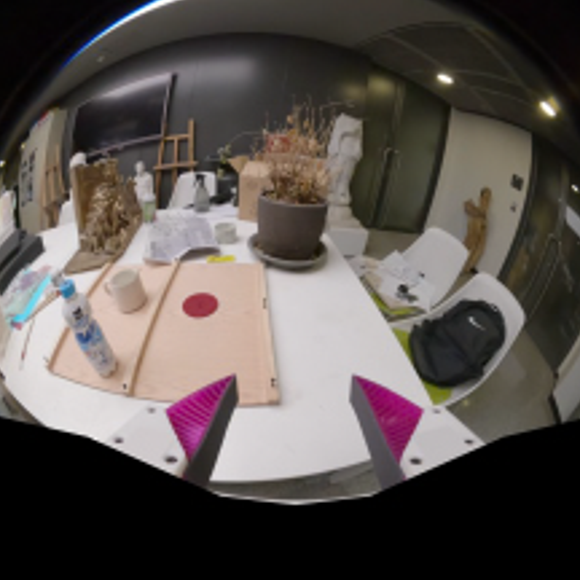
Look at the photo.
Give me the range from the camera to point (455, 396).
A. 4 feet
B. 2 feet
B
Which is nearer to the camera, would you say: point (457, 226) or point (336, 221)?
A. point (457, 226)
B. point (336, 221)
B
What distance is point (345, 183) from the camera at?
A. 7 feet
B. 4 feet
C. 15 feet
A
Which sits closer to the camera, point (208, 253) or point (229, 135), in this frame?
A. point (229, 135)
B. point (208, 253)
B
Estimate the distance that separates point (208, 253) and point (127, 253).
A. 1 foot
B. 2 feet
A
